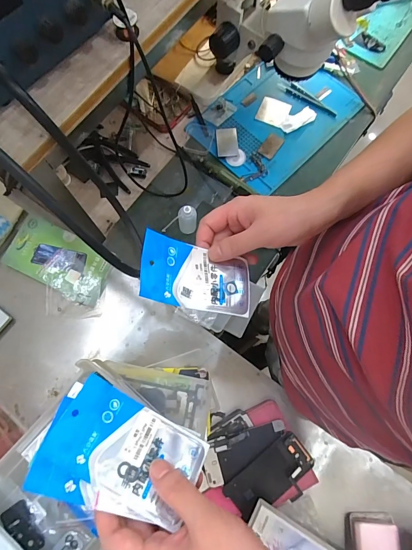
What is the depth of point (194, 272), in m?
0.322
